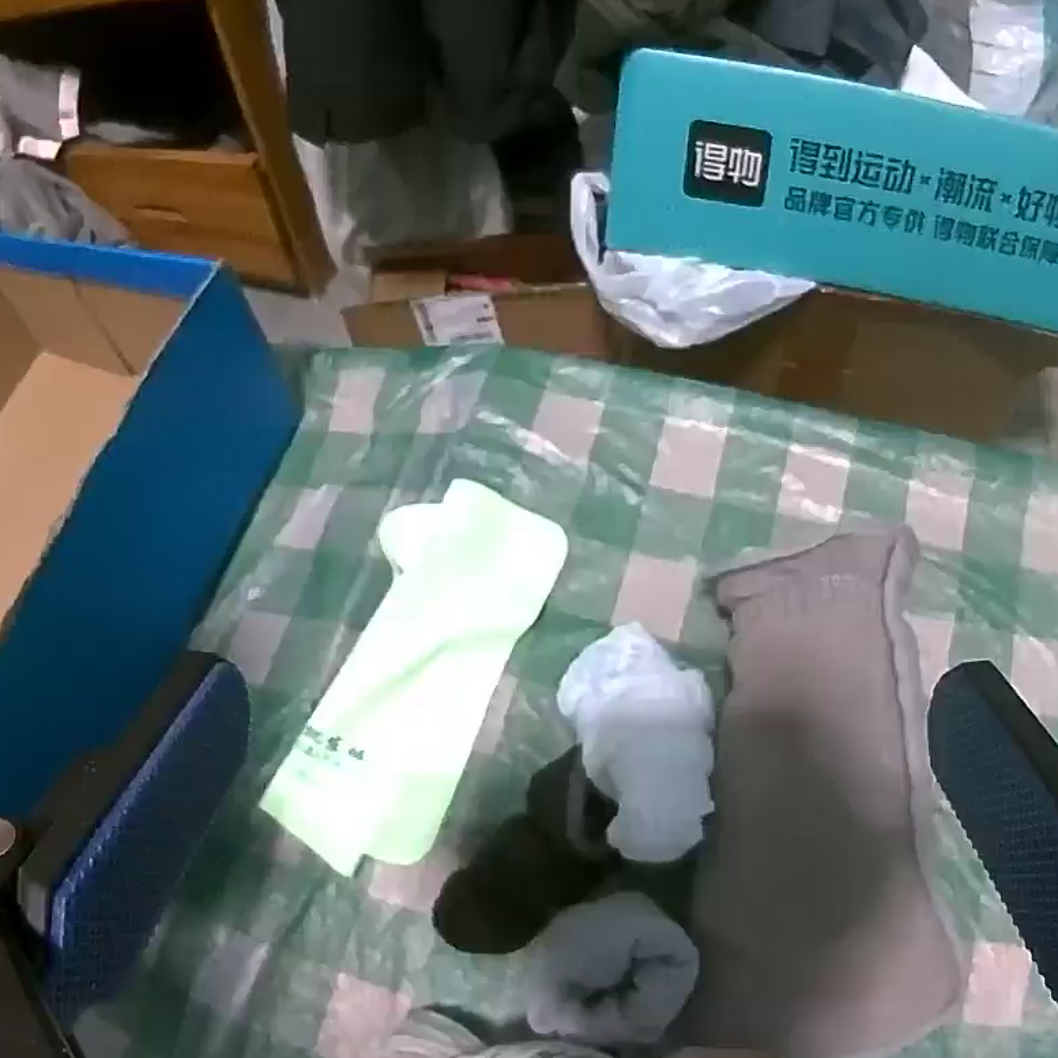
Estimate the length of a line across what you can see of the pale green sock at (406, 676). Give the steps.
Real span ~ 5.8 cm
Endpoints: (352, 651), (484, 713)
Apparent span = sqrt((484 - 352)**2 + (713 - 651)**2) = 146 px
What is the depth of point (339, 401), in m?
0.421
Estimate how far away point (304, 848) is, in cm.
28.0
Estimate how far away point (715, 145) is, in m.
0.486
